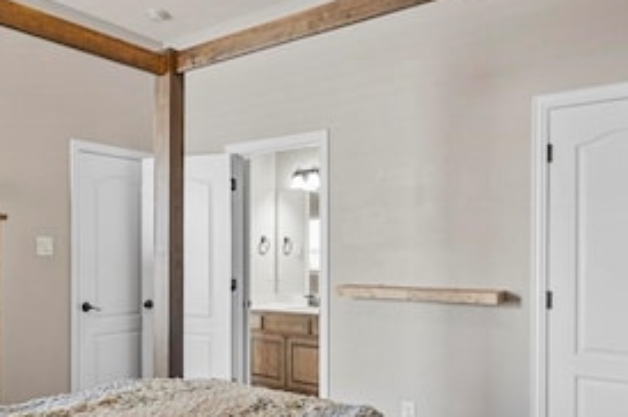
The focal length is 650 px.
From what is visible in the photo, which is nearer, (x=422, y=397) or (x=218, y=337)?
(x=422, y=397)

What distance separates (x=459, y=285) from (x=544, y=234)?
506 millimetres

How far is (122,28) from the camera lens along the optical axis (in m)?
4.81

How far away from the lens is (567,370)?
3.43 metres

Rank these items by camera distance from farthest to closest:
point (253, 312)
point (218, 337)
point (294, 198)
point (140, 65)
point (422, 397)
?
point (294, 198)
point (253, 312)
point (218, 337)
point (422, 397)
point (140, 65)

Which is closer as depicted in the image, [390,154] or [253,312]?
[390,154]

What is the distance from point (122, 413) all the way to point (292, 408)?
0.53 m

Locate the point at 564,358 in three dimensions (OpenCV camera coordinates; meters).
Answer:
(1.20, 0.75, 3.45)

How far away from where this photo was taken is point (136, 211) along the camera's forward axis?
4.84 metres

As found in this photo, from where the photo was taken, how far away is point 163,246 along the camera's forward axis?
3.03m

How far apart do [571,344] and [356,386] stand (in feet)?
4.11

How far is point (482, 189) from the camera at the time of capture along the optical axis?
12.3 feet

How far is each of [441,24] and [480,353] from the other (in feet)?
6.05

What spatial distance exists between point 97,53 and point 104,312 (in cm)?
225

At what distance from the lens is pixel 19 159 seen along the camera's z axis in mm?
3925

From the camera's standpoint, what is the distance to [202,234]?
4.66 meters

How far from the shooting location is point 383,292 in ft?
12.9

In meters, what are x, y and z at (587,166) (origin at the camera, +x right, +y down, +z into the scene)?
(1.28, -0.19, 3.47)

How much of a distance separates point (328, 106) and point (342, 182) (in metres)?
0.50

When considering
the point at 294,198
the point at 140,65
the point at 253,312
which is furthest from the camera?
the point at 294,198

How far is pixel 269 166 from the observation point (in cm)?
629

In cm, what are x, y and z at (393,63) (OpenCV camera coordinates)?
(43, -85, 410)
